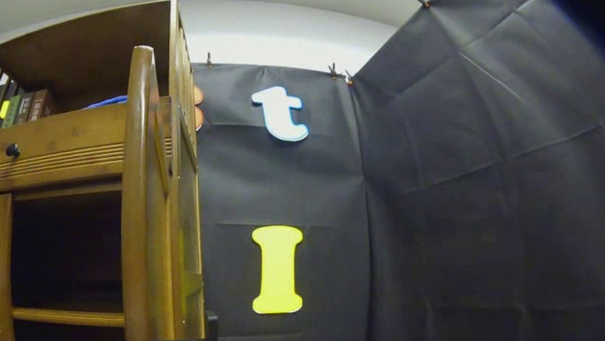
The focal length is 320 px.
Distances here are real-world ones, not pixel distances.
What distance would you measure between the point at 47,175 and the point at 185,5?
1.964 metres

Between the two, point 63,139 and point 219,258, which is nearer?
point 63,139

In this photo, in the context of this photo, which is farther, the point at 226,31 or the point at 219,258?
the point at 226,31

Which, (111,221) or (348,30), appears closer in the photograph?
(111,221)

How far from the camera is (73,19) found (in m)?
0.568

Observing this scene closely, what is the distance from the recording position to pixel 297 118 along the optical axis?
1198 millimetres

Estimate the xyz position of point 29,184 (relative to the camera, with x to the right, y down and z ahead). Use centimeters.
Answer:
(-41.4, 0.1, 34.0)

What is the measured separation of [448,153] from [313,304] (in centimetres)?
68.0

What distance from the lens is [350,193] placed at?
1.128 metres

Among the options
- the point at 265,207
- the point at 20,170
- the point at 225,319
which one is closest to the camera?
the point at 20,170

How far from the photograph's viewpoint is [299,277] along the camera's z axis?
946 mm

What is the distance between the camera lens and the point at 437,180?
33.71 inches

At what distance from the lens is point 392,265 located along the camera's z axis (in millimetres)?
954

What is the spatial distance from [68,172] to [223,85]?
90.7 cm

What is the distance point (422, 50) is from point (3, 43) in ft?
4.163

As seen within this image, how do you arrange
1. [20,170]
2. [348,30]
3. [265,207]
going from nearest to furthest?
[20,170]
[265,207]
[348,30]

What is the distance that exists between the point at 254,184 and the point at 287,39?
1210 mm

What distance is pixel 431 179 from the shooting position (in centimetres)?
87.8

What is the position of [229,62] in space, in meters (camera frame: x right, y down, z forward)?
(-0.307, -0.608, 1.399)

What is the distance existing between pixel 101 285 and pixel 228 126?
29.24 inches

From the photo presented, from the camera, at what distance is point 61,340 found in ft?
1.697

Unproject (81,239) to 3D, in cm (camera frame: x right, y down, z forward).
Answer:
(-58.5, 19.2, 64.6)

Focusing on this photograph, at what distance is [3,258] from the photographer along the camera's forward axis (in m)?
0.283
